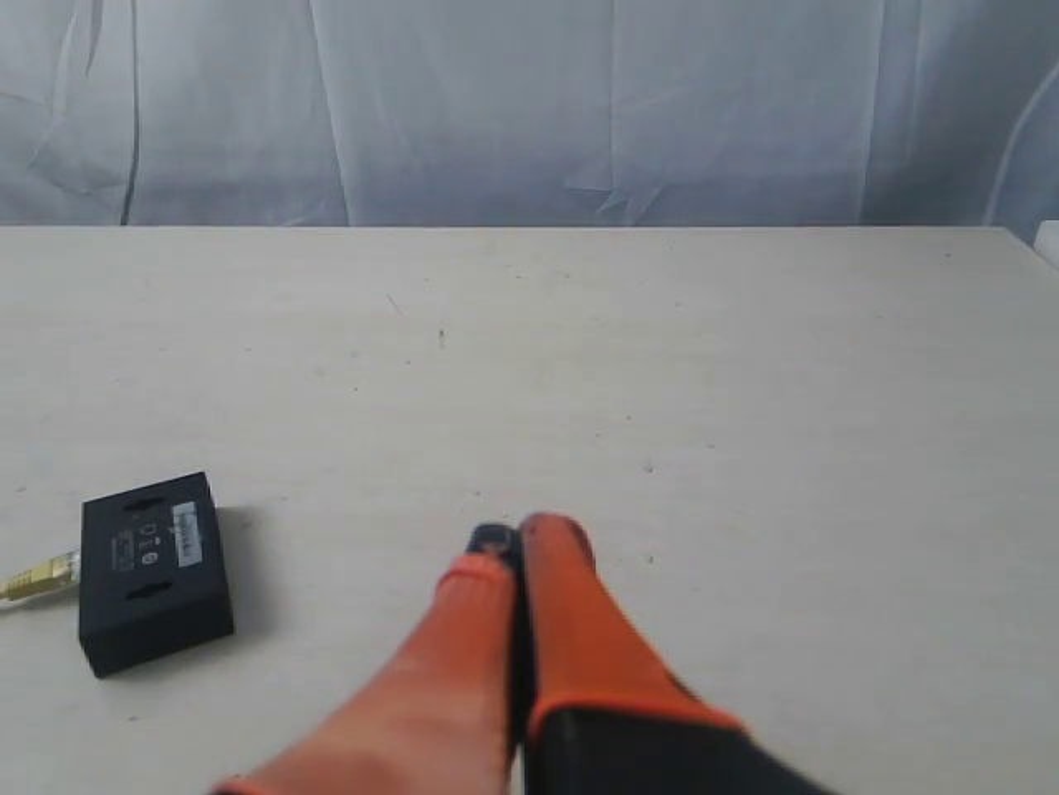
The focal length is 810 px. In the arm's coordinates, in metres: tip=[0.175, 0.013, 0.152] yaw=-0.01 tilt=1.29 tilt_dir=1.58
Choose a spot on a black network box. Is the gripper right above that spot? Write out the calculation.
Black network box: at (158, 568)
Spot straight below the gripper: below the image
Offset right in the image ≈ -0.150 m
Offset up in the image ≈ 0.137 m
Image right, in the arm's axes = (cos(yaw), sin(yaw)) = (cos(-0.01), sin(-0.01)) = (1.000, -0.010)
Image up, in the arm's axes = (-sin(yaw), cos(yaw)) = (0.010, 1.000)
Move = offset right × image right + offset up × image up = -0.150 × (1.000, -0.010) + 0.137 × (0.010, 1.000) = (-0.149, 0.139) m
Target = tip + move = (0.175, 0.013) + (-0.149, 0.139) = (0.026, 0.152) m
Distance to move = √((-0.149)² + 0.139²) = 0.204 m
Lined up (within 0.02 m)? 0.204 ≥ 0.02, so no
